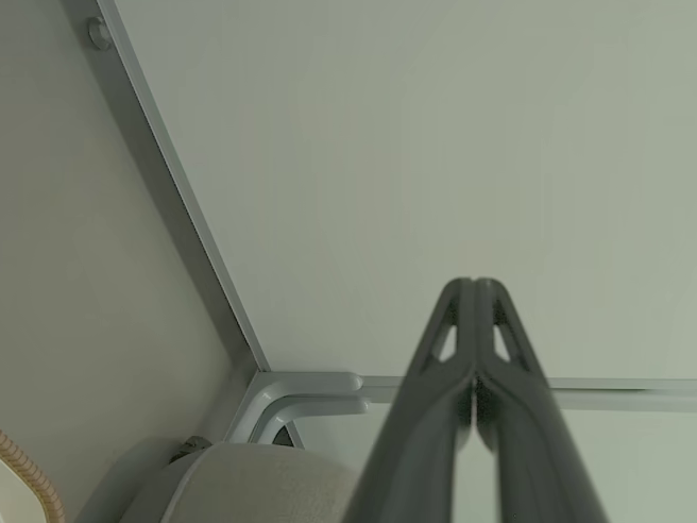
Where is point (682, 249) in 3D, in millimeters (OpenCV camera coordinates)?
(421, -16, 591)

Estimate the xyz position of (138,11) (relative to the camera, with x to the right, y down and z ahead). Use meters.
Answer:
(-0.224, -0.272, 0.614)

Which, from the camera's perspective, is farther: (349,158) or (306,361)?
(306,361)

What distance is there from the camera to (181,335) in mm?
841

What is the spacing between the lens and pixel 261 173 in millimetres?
697

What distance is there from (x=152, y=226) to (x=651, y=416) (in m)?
0.810

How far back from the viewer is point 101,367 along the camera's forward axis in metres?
0.696

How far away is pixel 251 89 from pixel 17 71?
229 millimetres

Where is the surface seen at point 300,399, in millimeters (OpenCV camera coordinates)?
(-80, 240, 940)

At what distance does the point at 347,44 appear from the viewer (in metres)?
0.569

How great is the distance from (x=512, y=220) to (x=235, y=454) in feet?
1.557

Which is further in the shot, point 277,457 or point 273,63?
point 277,457

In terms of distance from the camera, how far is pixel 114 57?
72.3 cm

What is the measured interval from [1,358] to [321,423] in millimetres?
538

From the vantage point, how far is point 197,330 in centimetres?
88.1

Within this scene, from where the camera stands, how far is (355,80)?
589mm

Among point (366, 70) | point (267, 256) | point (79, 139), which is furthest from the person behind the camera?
point (267, 256)

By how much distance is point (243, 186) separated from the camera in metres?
0.717

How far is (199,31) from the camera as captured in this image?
1.993 ft

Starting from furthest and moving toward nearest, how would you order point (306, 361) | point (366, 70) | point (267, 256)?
point (306, 361) > point (267, 256) > point (366, 70)

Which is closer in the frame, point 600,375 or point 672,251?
point 672,251

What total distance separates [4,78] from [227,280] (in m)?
0.360

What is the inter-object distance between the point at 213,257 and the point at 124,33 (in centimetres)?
30.6
